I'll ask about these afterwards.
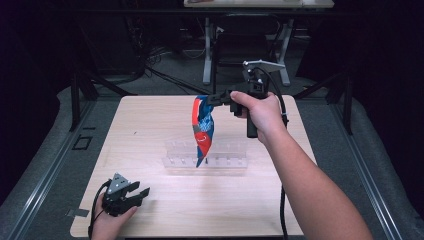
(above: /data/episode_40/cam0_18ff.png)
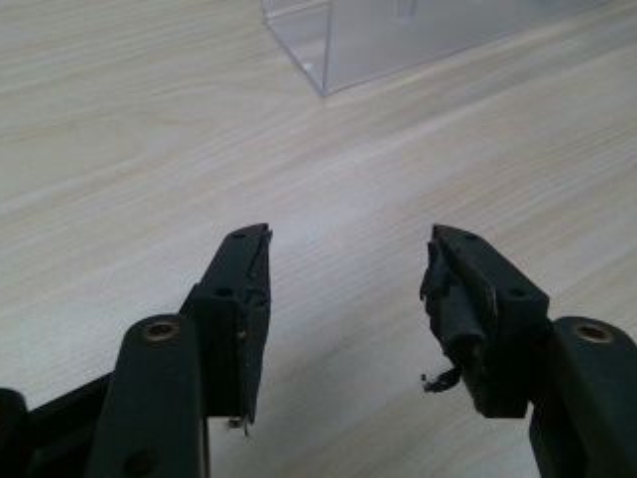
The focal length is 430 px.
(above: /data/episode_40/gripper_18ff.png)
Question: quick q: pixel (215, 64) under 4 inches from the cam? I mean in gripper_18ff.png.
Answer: no

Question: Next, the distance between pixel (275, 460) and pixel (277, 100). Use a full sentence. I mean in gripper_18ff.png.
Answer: The direct distance between pixel (275, 460) and pixel (277, 100) works out to 5.7 inches.

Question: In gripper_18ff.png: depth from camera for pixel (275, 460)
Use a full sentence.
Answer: The estimated depth of pixel (275, 460) from the camera is 4.7 inches.

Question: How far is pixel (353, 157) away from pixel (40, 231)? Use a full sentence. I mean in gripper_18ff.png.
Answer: Measured in 3D, the distance from pixel (353, 157) to pixel (40, 231) is 4.7 inches.

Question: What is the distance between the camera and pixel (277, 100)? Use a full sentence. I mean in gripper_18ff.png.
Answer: The distance between the camera and pixel (277, 100) comes out to 7.6 inches.

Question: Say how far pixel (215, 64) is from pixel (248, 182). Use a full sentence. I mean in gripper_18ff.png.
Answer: Pixel (248, 182) lies at a distance from pixel (215, 64) of about 2.9 inches.

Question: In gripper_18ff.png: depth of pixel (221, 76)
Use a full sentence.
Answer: From where the picture was taken, pixel (221, 76) is about 7.9 inches away.

